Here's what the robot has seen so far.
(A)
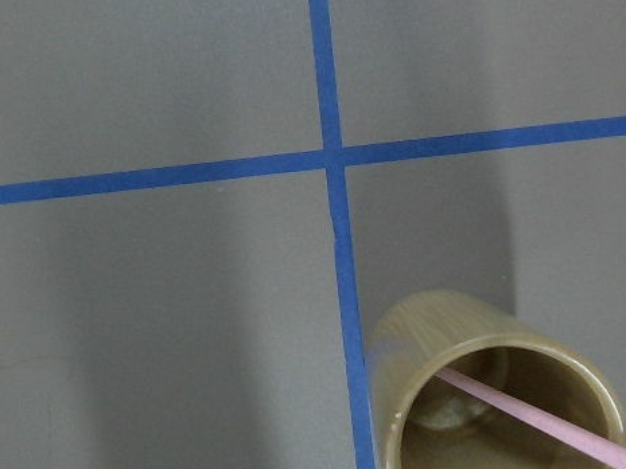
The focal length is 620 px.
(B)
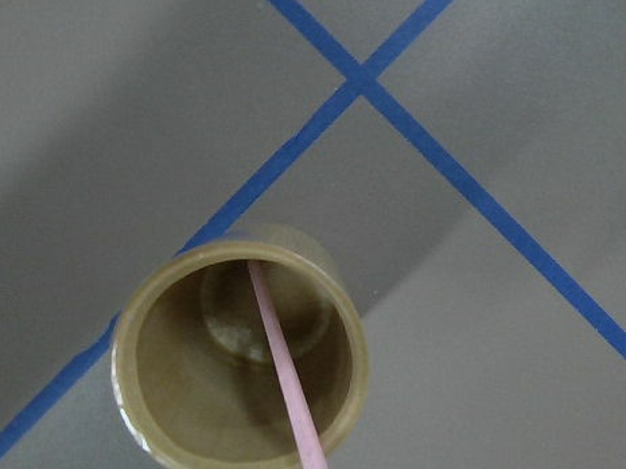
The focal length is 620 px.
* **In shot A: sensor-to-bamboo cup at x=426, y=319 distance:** 25.8 cm.
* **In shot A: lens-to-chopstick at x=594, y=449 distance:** 20.5 cm.
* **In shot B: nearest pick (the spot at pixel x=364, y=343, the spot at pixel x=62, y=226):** The spot at pixel x=364, y=343.
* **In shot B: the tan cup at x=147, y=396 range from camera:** 20.9 cm.
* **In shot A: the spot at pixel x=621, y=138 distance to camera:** 32.1 cm.
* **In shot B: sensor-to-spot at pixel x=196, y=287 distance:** 31.2 cm.
